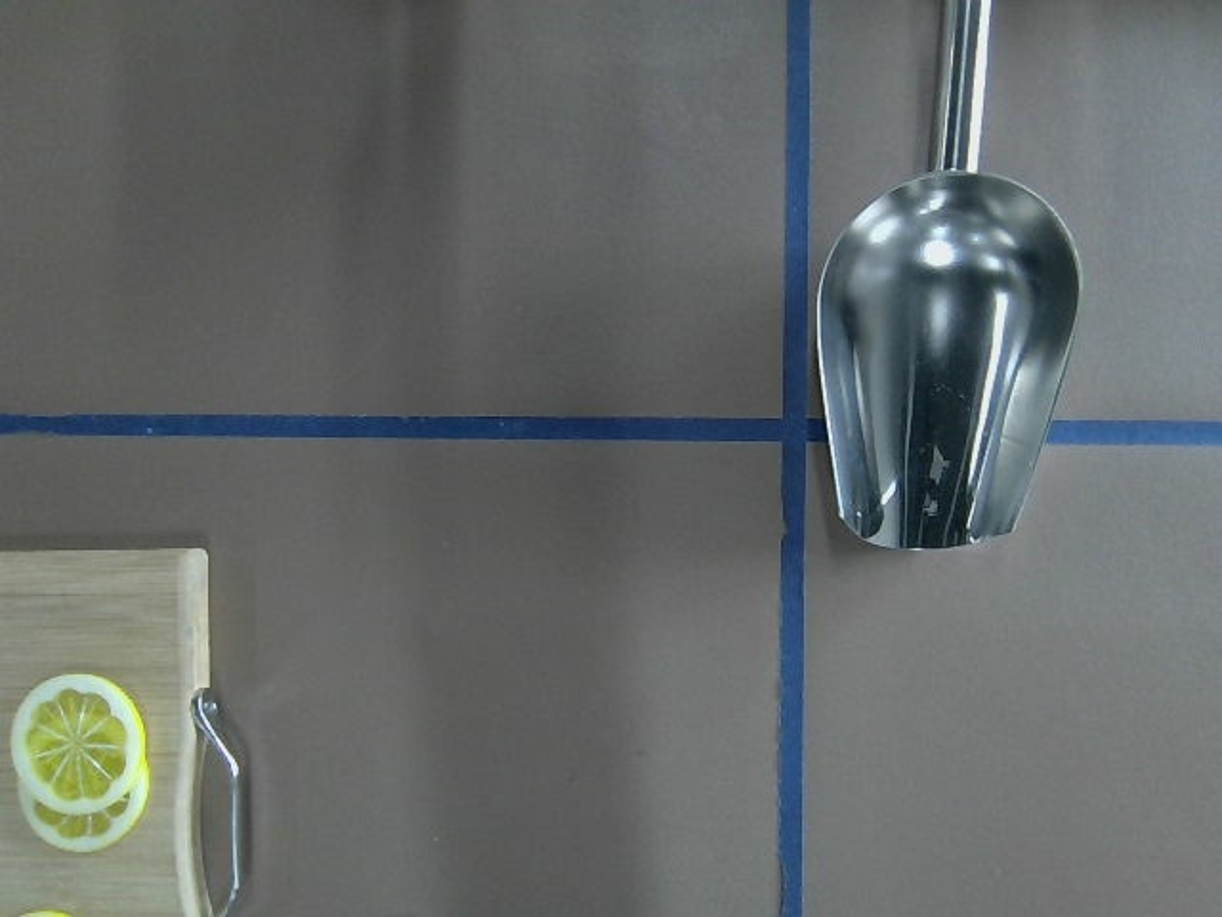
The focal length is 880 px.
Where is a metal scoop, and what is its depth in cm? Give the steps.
Pixel: (948, 287)
Edges: (833, 250), (1075, 304)
Size in pixels = √((1075 - 833)² + (304 - 250)²) = 248 px
True size ≈ 9.7 cm
Depth = focal length × true size / size in pixels = 880 × 9.7 / 248 = 34.4 cm
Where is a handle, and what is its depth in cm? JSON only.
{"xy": [961, 33], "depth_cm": 37.5}
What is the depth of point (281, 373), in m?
0.40
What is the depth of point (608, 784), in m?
0.39
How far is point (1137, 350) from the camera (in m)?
0.37
